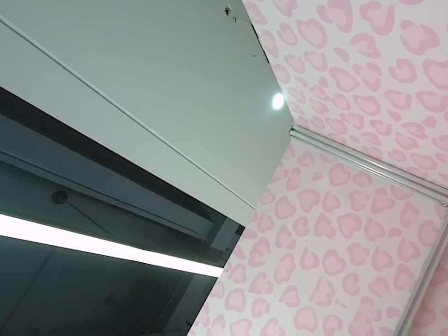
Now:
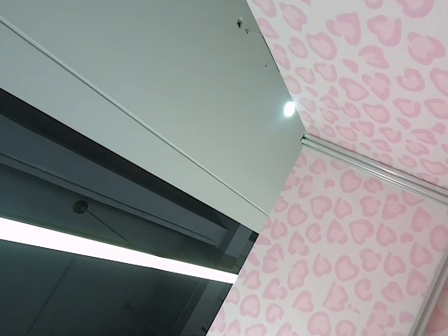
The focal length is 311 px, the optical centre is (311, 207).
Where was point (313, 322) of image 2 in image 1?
[300, 316]
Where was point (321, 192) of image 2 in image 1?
[310, 185]
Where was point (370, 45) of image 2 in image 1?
[362, 33]
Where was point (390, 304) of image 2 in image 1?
[377, 298]
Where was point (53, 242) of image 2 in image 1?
[34, 234]
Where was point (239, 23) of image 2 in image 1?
[227, 11]
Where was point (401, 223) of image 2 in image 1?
[390, 217]
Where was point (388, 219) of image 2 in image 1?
[376, 213]
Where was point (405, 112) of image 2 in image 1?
[396, 105]
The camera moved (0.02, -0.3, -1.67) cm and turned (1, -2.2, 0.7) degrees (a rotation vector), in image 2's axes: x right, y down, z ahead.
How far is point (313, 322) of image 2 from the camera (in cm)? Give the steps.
Same point in image 1: (300, 316)
Lens distortion: small, but non-square pixels can throw off triangulation
Depth by eye ~ 90.5 cm
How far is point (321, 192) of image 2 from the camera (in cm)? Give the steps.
Same point in image 1: (310, 185)
Lens distortion: small
Corrected for the turn = (310, 185) rotated by (-1, 2.2, -0.7) degrees = (322, 190)
Shift in y = 190 - 192 = -2 px, too small to triangulate
Depth by eye ~ 101.3 cm
